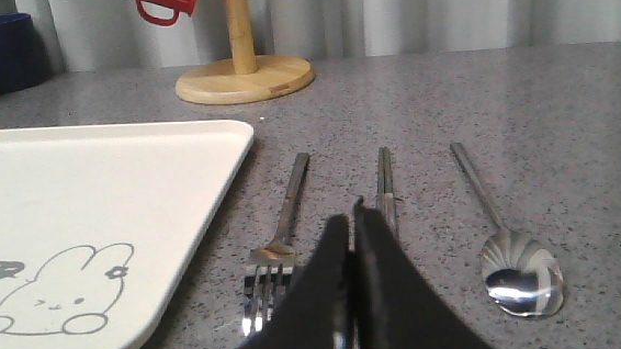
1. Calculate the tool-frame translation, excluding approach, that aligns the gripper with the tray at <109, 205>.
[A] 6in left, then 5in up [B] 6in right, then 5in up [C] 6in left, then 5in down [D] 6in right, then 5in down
[C] 6in left, then 5in down
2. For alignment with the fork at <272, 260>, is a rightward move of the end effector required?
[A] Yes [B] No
[B] No
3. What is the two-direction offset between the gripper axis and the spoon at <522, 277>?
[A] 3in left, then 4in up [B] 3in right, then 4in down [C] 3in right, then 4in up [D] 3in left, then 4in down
[B] 3in right, then 4in down
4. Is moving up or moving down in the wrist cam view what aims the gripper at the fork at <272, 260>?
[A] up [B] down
[B] down
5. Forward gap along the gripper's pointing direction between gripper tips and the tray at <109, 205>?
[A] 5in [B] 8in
[B] 8in
